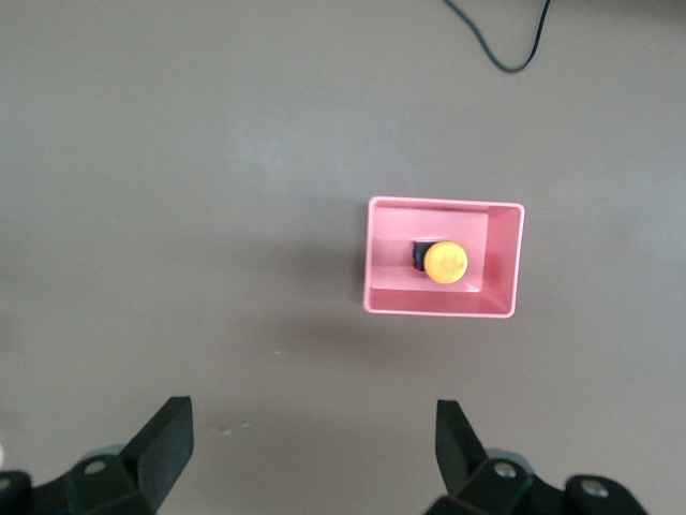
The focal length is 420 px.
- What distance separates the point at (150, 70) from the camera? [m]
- 0.426 meters
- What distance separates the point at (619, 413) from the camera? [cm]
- 49.0 centimeters
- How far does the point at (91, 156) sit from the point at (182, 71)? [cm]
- 13.2 centimeters
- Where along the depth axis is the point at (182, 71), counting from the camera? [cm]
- 42.7 centimeters
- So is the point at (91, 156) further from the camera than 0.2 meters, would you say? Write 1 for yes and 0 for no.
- 1
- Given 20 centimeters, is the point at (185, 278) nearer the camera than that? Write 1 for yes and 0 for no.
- 0
